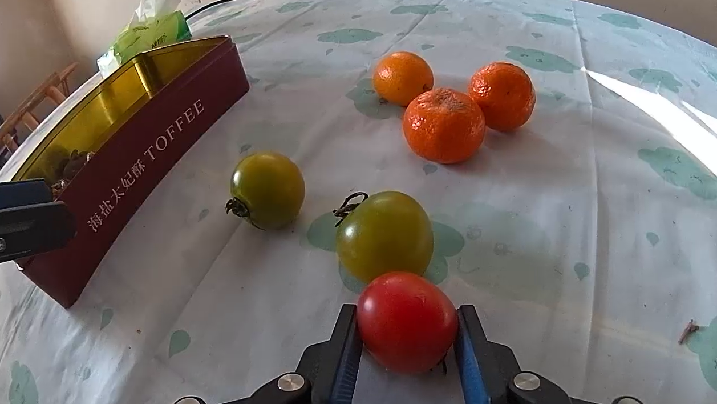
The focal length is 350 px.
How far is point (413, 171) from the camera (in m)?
0.181
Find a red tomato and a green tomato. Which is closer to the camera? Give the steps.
Red tomato: at (407, 320), depth: about 9.9 cm
Green tomato: at (385, 235), depth: about 12.1 cm
Compare the depths: 9.9 < 12.1
Closer to the camera: red tomato
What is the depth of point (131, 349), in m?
0.122
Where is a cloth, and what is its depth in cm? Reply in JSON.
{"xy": [667, 189], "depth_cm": 16.2}
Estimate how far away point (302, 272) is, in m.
0.147
